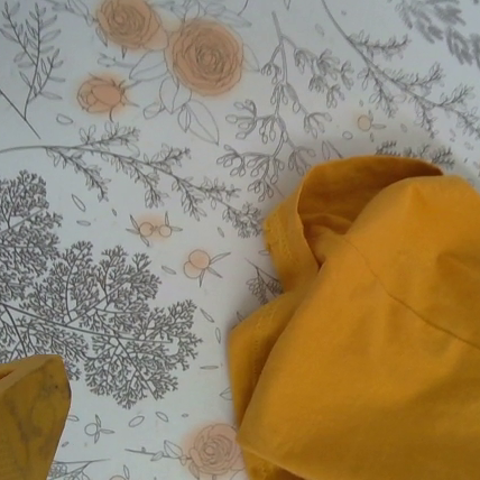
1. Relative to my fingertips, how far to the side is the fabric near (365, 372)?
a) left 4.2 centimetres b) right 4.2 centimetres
b
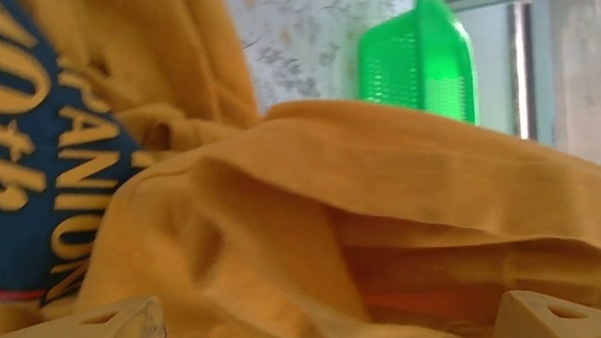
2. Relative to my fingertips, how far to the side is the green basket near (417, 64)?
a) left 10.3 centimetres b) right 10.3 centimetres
b
